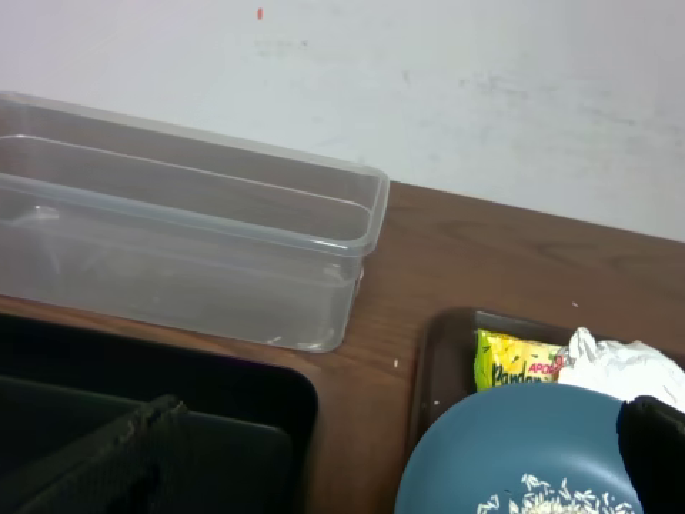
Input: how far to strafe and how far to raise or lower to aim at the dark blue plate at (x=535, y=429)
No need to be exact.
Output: Right: 82 millimeters; down: 145 millimeters
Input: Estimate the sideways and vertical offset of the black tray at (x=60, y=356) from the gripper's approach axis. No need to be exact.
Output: Left: 193 millimeters; down: 91 millimeters
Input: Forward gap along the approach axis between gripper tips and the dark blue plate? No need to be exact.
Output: 138 millimeters
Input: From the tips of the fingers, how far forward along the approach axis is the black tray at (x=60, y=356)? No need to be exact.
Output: 137 millimeters
